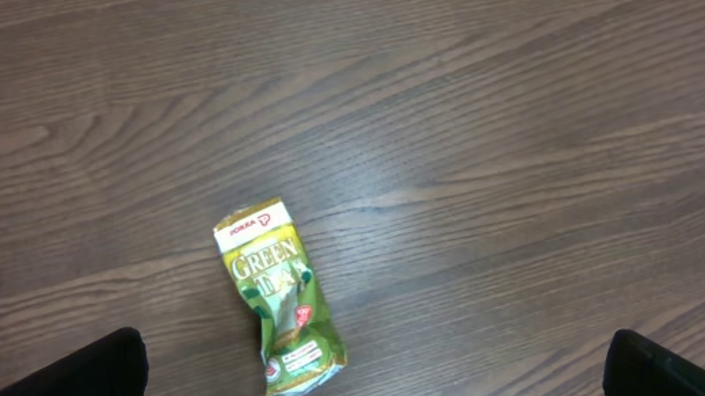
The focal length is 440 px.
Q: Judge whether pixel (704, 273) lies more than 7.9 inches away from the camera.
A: yes
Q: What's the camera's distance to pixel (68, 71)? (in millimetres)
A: around 355 millimetres
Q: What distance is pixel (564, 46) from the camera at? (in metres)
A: around 0.400 metres
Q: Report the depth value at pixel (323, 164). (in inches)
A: around 14.3 inches
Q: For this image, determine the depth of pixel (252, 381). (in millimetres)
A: around 334 millimetres
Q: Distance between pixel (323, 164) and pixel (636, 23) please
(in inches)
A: around 13.1 inches
